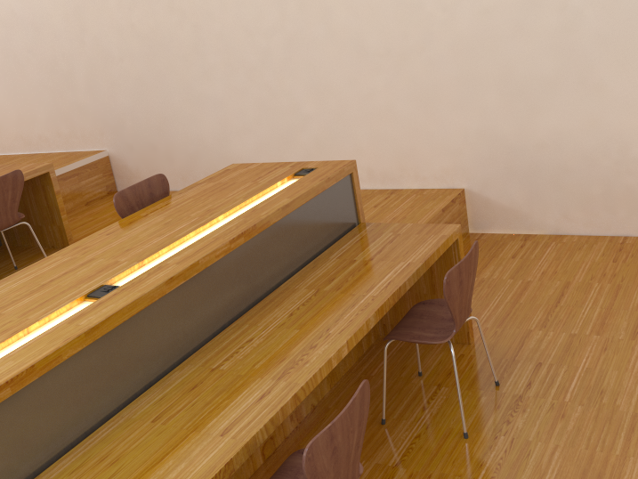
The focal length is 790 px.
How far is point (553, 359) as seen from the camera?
11.8 feet

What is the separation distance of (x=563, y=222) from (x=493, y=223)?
1.48ft

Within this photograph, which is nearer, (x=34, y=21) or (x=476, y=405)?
(x=476, y=405)

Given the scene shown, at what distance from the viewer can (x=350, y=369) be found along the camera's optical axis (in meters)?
3.82

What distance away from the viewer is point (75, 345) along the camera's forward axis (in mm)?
2377

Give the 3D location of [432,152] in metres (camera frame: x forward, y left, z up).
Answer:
(5.25, -0.75, 0.58)

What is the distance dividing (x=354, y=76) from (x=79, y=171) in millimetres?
2543

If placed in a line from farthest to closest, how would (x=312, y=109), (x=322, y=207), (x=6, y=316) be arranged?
1. (x=312, y=109)
2. (x=322, y=207)
3. (x=6, y=316)

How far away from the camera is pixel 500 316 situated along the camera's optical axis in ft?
13.4

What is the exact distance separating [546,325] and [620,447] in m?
1.03

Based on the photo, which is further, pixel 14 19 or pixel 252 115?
pixel 14 19

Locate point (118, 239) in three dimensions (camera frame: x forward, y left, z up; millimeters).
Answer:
(3285, 840, 2)

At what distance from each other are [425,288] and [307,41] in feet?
7.52

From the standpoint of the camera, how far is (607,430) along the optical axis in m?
3.06

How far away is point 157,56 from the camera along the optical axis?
19.9 feet

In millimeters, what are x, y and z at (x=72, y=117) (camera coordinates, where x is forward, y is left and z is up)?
(6775, 2144, 1056)

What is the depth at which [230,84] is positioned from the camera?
5834 millimetres

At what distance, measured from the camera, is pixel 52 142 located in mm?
7013

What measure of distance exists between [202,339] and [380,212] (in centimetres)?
233

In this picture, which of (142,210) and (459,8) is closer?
(142,210)

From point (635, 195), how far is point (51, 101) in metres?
4.82

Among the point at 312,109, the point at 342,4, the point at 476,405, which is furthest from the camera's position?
the point at 312,109

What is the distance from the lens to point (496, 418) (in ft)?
10.6
